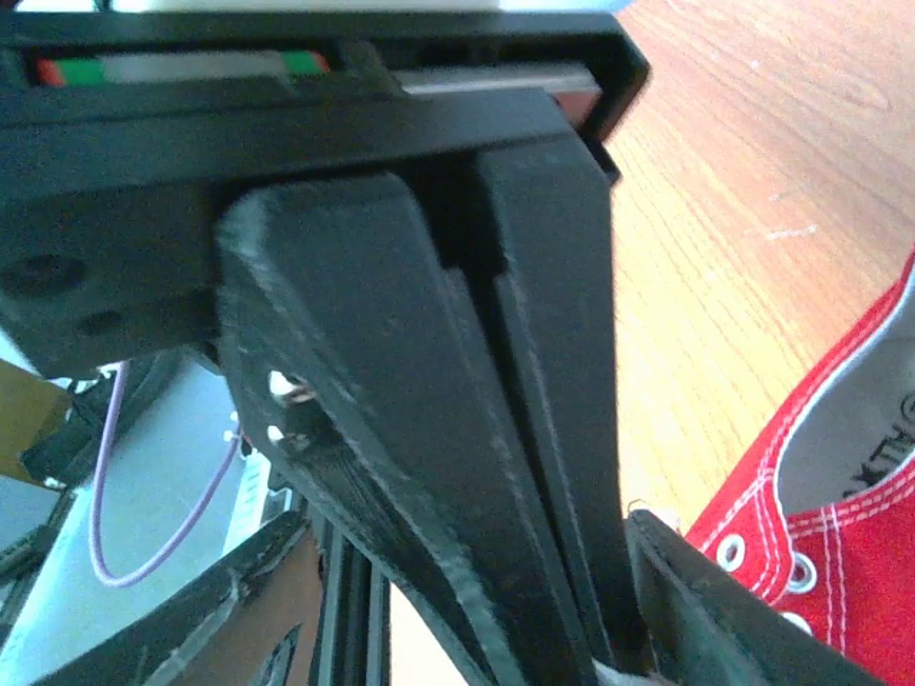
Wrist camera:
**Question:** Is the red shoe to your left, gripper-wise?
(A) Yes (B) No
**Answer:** B

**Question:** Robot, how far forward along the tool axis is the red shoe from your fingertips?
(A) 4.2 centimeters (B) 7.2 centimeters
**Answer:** A

